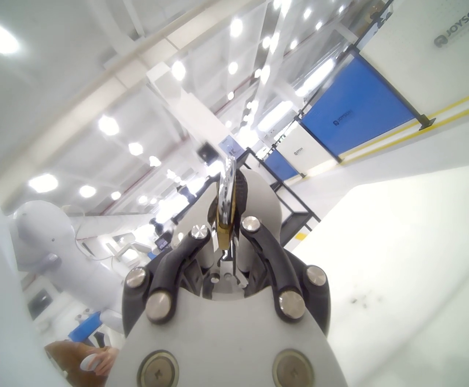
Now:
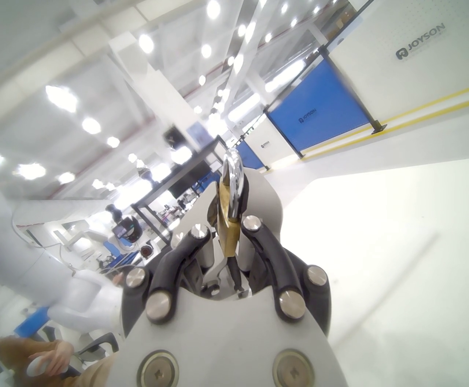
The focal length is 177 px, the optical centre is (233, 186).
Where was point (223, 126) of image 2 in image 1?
[254, 137]
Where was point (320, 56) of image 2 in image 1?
[350, 55]
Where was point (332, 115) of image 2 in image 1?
[371, 114]
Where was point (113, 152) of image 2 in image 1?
[154, 170]
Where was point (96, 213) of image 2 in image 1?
[141, 226]
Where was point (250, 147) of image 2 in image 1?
[283, 155]
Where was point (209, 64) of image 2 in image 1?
[237, 80]
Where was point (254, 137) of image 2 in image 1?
[286, 145]
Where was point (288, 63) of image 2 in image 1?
[316, 66]
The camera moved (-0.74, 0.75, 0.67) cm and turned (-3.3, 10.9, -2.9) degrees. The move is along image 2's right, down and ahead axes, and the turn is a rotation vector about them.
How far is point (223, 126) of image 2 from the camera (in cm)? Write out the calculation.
Same point in image 1: (254, 137)
Lens distortion: small
Without the rotation = (254, 137) rotated by (3.3, -10.9, 2.9) degrees = (223, 126)
Disparity in x = 223 - 223 = 0 px, too small to triangulate
Estimated depth ≈ 610.2 cm
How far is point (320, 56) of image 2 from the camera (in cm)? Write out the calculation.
Same point in image 1: (350, 55)
Lens distortion: too large to triangulate
Estimated depth ≈ 189.1 cm
